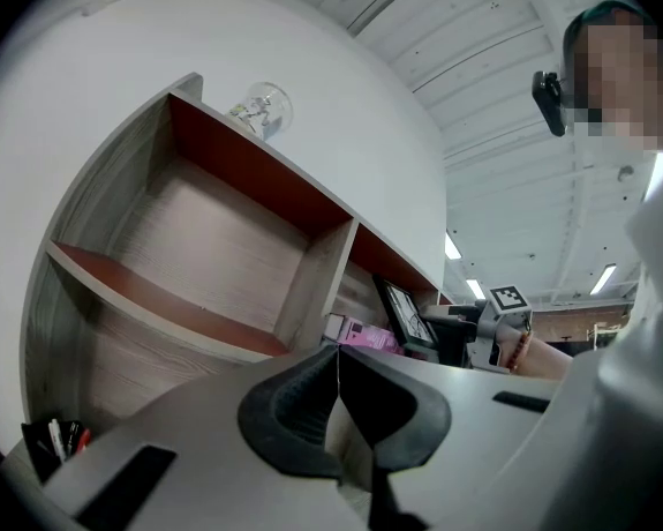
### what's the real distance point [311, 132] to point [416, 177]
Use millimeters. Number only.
531

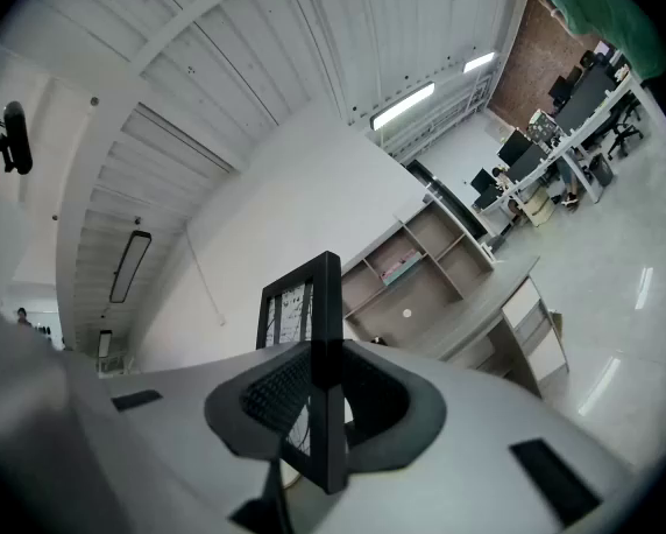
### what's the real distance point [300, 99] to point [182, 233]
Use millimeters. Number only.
2044

